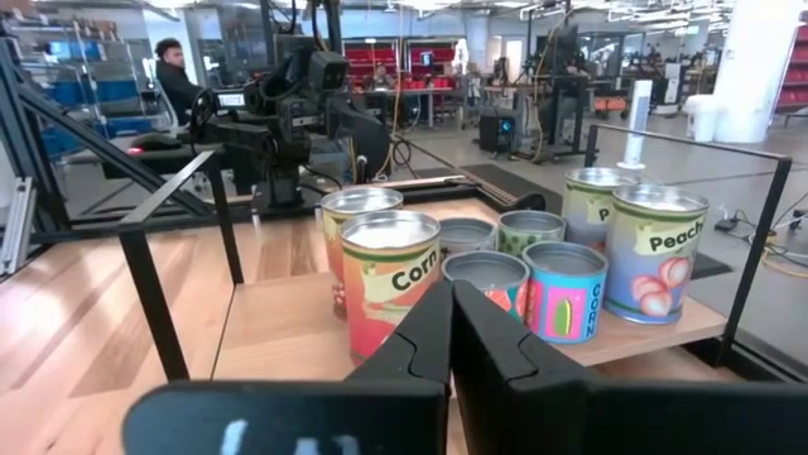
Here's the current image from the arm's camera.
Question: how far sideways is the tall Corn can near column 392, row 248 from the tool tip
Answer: Left 2.1 centimeters

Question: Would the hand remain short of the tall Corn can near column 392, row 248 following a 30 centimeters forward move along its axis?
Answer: Nope

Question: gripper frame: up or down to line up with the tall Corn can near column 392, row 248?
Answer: Down

